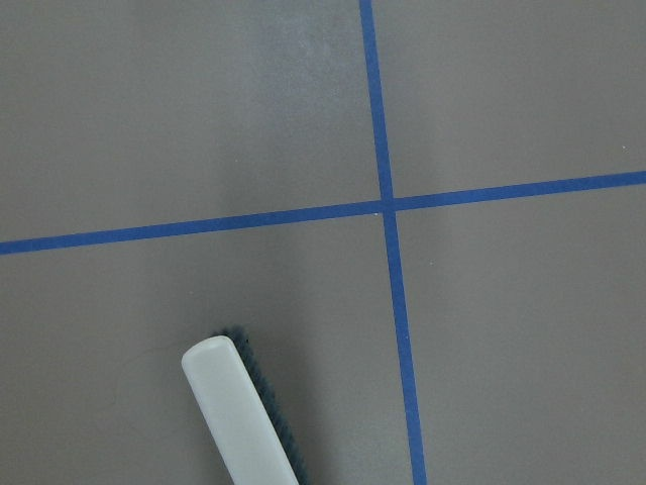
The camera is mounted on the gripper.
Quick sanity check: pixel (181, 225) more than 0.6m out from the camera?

nope

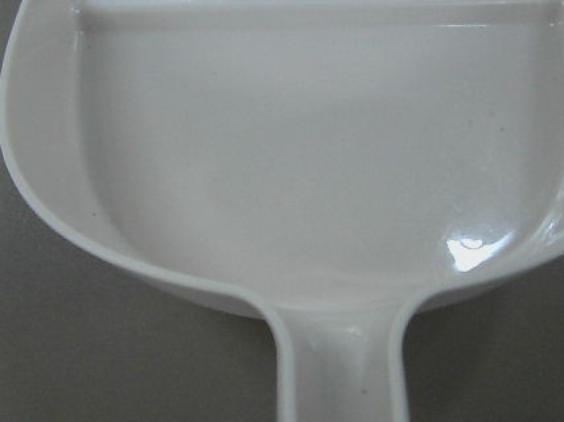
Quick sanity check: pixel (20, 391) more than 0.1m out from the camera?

yep

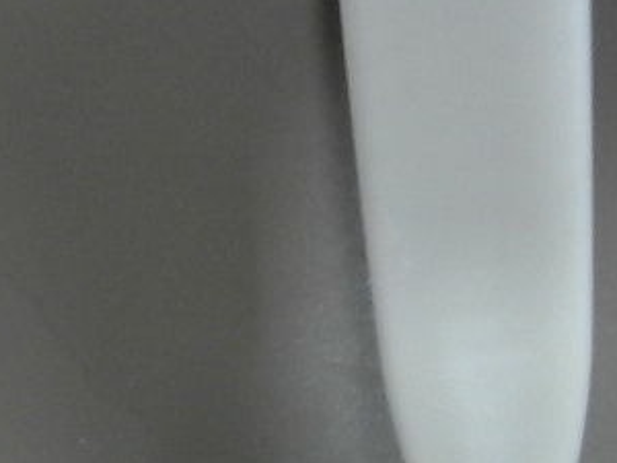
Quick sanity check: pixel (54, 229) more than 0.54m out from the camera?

nope

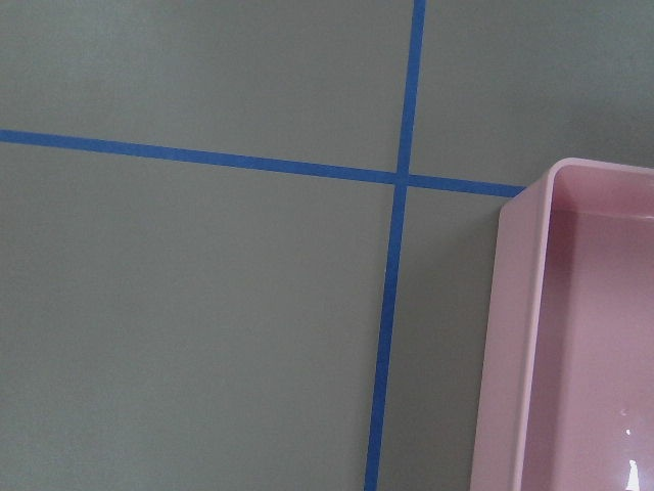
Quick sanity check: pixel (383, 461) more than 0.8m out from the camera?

nope

